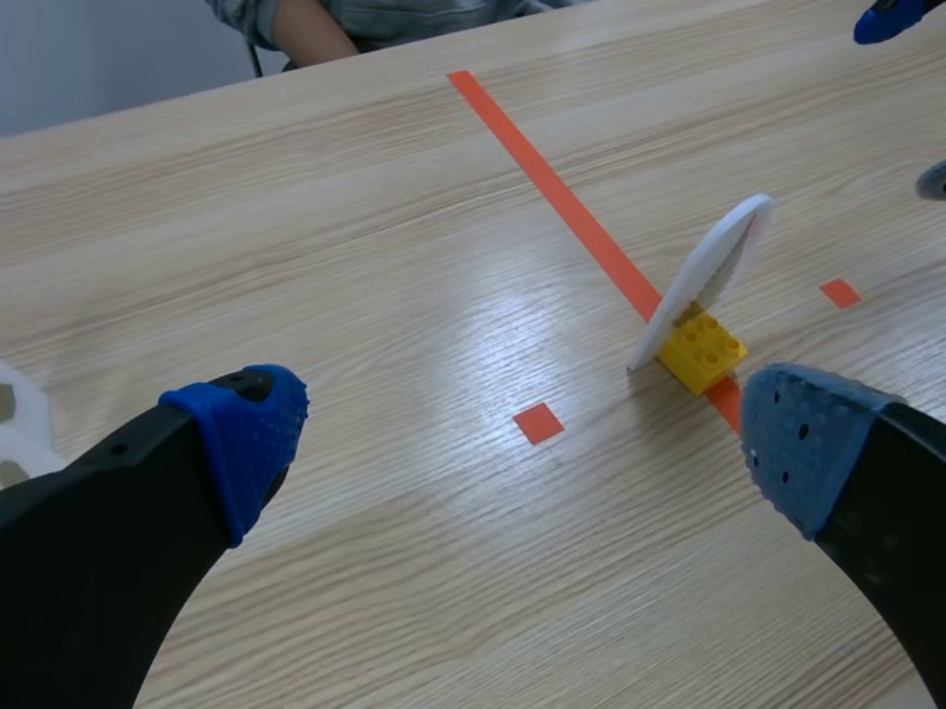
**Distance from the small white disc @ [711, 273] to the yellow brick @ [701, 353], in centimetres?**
Best guess: 4.6cm.

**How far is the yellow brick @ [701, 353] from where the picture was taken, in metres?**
Depth: 0.305m.

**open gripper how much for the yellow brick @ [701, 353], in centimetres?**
Looks like 3.6cm.

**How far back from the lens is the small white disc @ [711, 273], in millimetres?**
280mm.

